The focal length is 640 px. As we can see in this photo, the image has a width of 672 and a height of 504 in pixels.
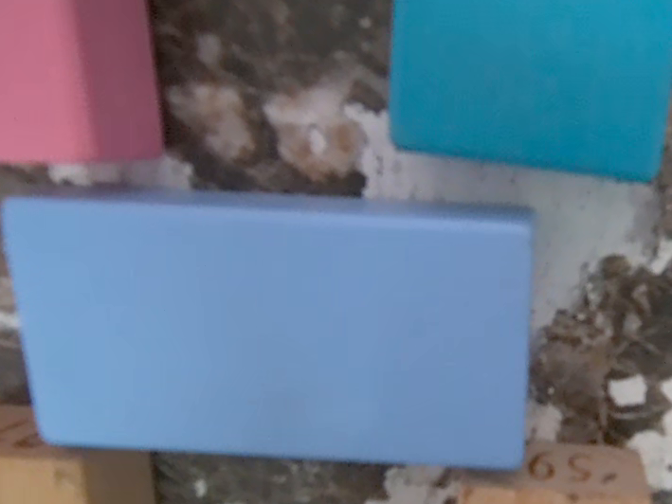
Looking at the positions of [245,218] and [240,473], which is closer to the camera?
[245,218]

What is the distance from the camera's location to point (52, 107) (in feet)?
0.272

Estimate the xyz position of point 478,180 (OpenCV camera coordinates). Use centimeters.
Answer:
(1.9, -0.9, 8.4)

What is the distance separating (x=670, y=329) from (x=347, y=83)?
0.052m

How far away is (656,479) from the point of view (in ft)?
0.268

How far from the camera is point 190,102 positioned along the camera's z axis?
0.094 m

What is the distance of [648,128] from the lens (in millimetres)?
62

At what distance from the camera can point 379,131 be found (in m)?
0.087

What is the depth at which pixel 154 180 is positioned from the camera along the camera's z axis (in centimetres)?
9.8

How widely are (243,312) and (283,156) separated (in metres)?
0.022

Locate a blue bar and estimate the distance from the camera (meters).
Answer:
(269, 327), 0.080 meters

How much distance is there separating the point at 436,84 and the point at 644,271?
0.036 metres

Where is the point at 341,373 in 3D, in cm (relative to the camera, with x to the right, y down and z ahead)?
(0.1, 1.4, 7.8)

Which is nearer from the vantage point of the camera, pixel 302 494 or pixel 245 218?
pixel 245 218

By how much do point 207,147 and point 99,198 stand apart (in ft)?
0.049

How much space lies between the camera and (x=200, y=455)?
0.342 ft

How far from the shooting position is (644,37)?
6.1 centimetres
